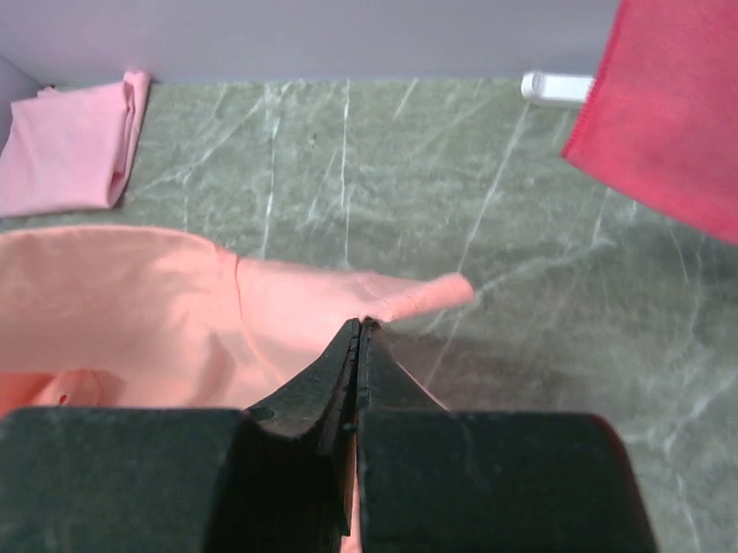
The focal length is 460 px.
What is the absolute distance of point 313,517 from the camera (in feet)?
0.21

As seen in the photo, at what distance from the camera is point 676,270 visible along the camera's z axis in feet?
1.43

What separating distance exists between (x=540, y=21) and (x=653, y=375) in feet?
1.20

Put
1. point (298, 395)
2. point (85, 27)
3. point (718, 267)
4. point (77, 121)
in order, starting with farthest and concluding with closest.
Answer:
point (77, 121)
point (85, 27)
point (718, 267)
point (298, 395)

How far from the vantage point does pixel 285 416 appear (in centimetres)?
7.4

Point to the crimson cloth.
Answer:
(680,115)

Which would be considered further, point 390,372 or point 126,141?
point 126,141

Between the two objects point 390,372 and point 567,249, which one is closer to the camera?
point 390,372

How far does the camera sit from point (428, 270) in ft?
1.65

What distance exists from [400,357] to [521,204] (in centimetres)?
21.2

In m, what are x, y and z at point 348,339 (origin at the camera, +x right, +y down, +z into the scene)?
(-0.008, 0.018, 0.123)

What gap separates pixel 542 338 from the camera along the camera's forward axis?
0.45m

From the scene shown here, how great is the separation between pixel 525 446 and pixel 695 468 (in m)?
0.48

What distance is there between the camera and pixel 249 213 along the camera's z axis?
584mm

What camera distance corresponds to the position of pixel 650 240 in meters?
0.45

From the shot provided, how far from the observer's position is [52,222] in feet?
2.21

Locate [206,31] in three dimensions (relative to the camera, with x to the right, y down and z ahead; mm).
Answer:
(-215, -305, 566)

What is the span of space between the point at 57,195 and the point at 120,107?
0.515 ft
